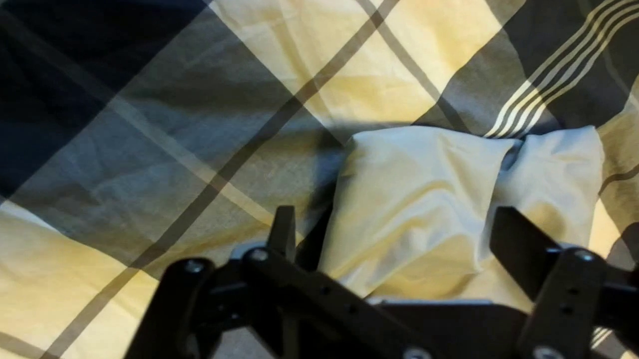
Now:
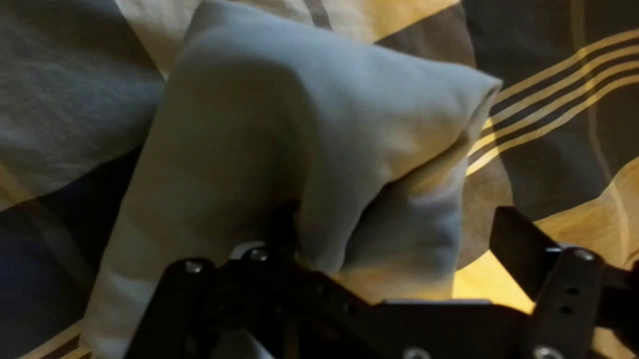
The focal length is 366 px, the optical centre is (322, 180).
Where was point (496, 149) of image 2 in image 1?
[543, 104]
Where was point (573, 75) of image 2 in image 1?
[587, 36]
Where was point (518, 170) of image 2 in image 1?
[562, 114]
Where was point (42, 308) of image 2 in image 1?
hidden
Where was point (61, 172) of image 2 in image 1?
[312, 224]
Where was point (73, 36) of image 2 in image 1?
[300, 151]
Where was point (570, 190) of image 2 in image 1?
[601, 113]
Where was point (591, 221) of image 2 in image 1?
[620, 127]
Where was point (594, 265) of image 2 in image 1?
on the gripper
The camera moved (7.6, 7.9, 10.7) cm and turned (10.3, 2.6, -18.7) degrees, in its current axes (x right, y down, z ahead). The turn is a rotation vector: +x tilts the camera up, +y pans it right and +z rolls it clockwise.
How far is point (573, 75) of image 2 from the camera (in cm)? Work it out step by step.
In image 1: (587, 36)
Lens distortion: small
Without the rotation = (587, 36) rotated by (-10.3, -2.6, 18.7) degrees = (575, 192)
Shift in y = 192 − 75 = 117 px
Pixels from centre = 192 − 180 = 12 px
Depth = (focal length × move down − pixels from centre × move ahead) / shift = (366 × 7.9 − 12 × 10.7) / 117 = (2891.4 − 128.4) / 117 = 2763 / 117 = 23.6 cm
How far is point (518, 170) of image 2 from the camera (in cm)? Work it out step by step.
In image 1: (562, 114)
Lens distortion: small
Without the rotation = (562, 114) rotated by (-10.3, -2.6, 18.7) degrees = (537, 256)
Shift in y = 256 − 170 = 86 px
Pixels from centre = 256 − 180 = 76 px
Depth = (focal length × move down − pixels from centre × move ahead) / shift = (366 × 7.9 − 76 × 10.7) / 86 = (2891.4 − 813.2) / 86 = 2078.2 / 86 = 24.2 cm
